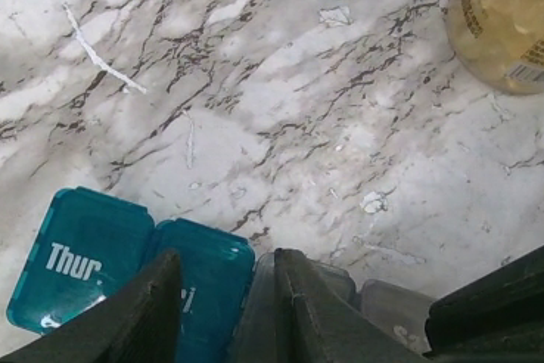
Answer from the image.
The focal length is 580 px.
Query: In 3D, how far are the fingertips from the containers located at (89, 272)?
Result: The containers located at (89, 272) is 1.4 inches away.
